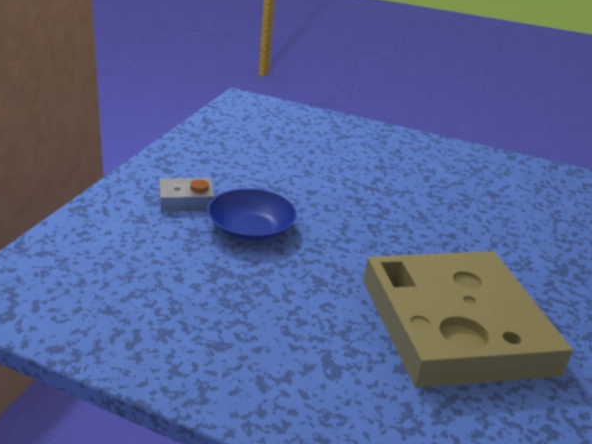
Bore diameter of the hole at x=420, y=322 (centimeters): 2.3 centimeters
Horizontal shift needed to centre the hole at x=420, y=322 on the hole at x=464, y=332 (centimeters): 4.8 centimeters
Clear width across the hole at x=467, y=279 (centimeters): 3.5 centimeters
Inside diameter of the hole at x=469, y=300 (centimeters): 1.5 centimeters
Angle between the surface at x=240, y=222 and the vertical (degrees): 90 deg
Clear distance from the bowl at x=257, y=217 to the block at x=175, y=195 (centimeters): 0.7 centimeters
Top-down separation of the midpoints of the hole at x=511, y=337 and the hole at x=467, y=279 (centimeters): 10.7 centimeters
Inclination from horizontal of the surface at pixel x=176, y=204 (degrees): 90 deg
